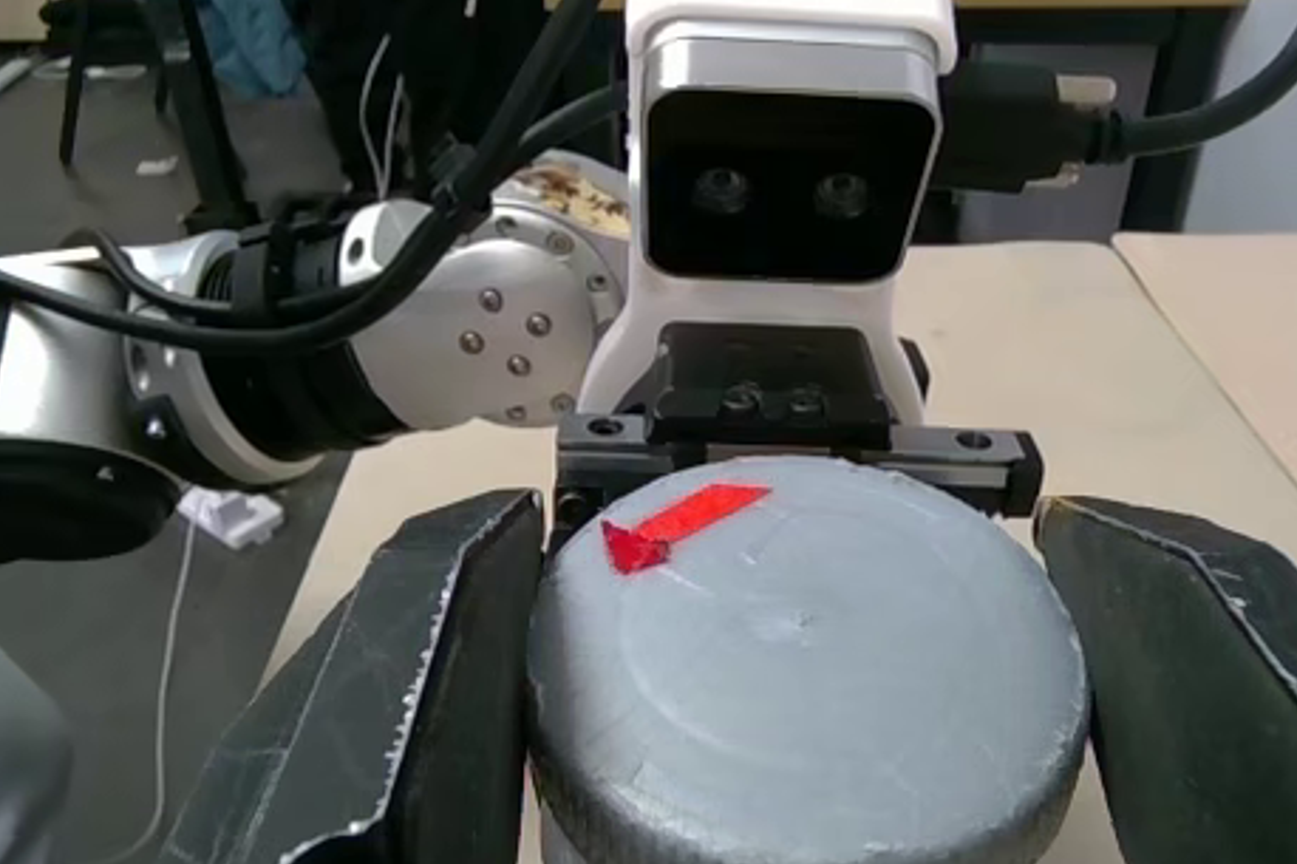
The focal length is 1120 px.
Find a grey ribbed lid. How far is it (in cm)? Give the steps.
Location: (814, 723)
Edges: (533, 703), (1086, 703)
Span in the image = 1086 - 533 = 553 px
Physical span ≈ 4.3 cm
Distance = focal length × physical span / span in the image = 1120 × 4.3 / 553 = 8.7 cm
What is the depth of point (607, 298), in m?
0.26
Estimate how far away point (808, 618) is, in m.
0.09
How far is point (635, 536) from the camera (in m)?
0.10
